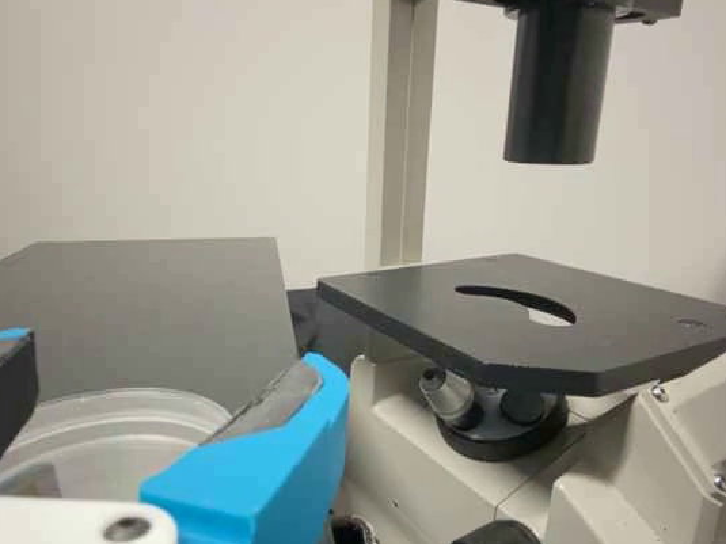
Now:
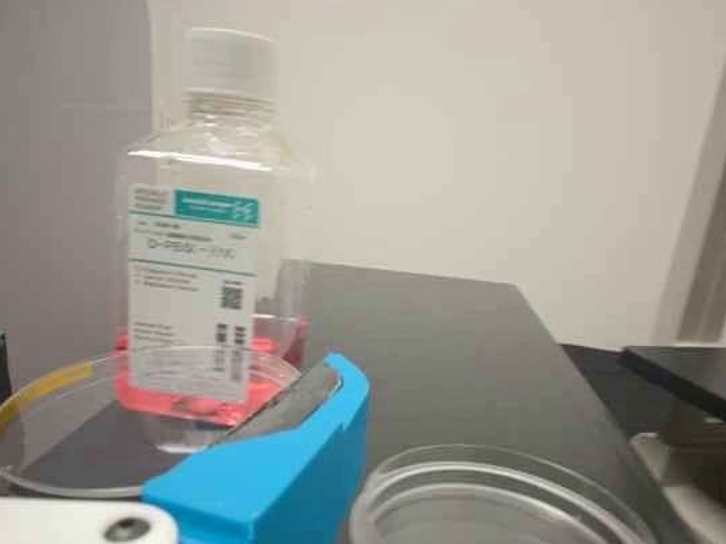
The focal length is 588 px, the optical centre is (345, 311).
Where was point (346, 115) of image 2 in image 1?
[90, 78]
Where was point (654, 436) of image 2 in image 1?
[364, 357]
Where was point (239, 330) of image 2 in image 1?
out of view
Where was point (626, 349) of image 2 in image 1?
[319, 281]
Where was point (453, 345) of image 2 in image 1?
[171, 304]
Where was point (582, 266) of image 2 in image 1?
[361, 210]
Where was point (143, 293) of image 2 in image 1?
out of view
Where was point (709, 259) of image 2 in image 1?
[393, 186]
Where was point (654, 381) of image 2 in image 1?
[339, 306]
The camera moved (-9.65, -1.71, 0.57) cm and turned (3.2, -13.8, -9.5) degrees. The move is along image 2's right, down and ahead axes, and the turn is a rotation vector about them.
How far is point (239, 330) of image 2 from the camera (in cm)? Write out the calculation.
Match in image 1: out of view, so can't triangulate
Depth by eye: about 25.5 cm
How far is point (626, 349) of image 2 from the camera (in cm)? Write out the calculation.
Match in image 1: (319, 281)
Lens distortion: small
Corrected for the turn = (319, 281) rotated by (-3.2, 13.8, 9.5) degrees = (464, 322)
Disparity in x = 464 - 626 = -162 px
Pixels from centre = 464 - 345 = 119 px
Depth = (focal length * move right - pixels from centre * move ahead) / disparity = (588 * (-9.65) - 119 * 0.57) / (-162) = (-5674.2 - 67.83) / (-162) = -5742.03 / (-162) = 35.4 cm
